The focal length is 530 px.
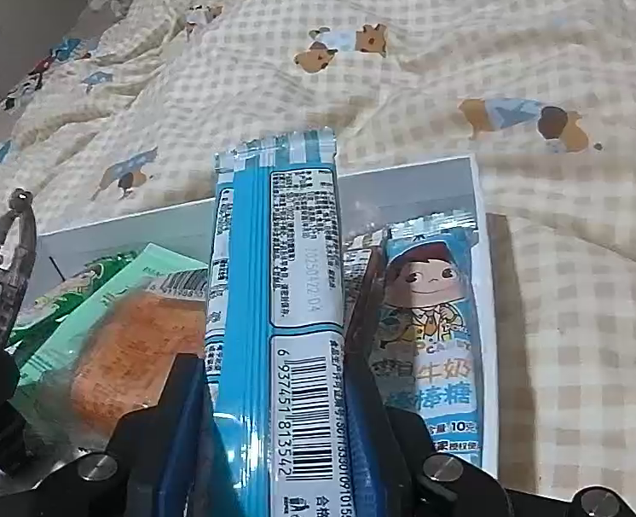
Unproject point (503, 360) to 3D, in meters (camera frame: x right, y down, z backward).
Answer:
(0.062, 0.034, -0.167)

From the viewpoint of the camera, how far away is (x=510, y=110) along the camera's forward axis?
25.1 cm

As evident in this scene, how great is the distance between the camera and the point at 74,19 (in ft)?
5.865

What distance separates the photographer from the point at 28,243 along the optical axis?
154 millimetres

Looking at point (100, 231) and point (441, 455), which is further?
point (100, 231)

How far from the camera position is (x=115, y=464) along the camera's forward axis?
7.7cm

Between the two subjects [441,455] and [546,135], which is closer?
[441,455]

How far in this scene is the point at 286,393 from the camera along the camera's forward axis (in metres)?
0.109

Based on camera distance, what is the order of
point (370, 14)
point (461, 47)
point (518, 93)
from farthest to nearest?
point (370, 14) > point (461, 47) > point (518, 93)

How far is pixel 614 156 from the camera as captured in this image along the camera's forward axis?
0.689 ft

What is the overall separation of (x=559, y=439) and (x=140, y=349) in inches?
5.37

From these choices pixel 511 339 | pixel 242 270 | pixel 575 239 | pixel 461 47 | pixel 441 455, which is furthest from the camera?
pixel 461 47

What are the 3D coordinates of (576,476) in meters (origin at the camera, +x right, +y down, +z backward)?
(0.073, 0.061, -0.126)

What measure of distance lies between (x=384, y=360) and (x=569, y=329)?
0.065 meters

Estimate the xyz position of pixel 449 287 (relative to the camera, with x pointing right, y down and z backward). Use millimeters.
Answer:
(46, 11, -181)

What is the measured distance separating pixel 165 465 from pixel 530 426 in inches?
4.37

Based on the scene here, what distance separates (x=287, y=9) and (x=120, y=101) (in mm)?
266

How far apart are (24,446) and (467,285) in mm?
177

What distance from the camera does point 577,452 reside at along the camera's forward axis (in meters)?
0.131

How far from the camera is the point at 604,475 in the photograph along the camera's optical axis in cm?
12.3

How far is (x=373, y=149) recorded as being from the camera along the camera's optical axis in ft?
0.997

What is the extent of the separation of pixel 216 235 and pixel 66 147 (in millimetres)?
486

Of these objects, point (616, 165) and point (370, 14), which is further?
point (370, 14)
